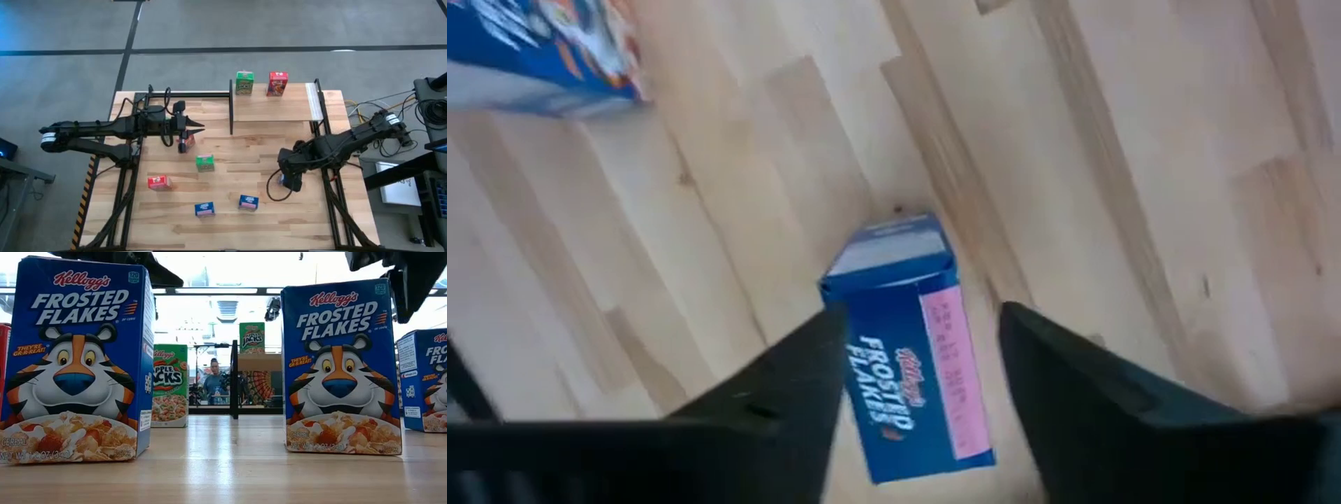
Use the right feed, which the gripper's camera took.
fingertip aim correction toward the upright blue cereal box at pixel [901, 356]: 0.8 cm left, 2.1 cm down.
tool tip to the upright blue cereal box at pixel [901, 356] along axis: 2.0 cm.
